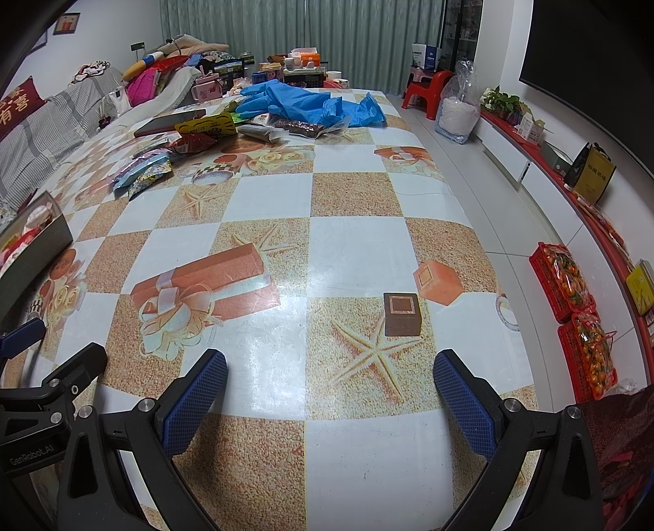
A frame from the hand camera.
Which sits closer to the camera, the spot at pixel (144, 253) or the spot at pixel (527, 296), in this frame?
the spot at pixel (144, 253)
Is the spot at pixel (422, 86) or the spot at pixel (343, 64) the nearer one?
the spot at pixel (422, 86)
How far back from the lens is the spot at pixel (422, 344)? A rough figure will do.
0.12 m
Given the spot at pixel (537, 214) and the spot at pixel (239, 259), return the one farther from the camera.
the spot at pixel (537, 214)
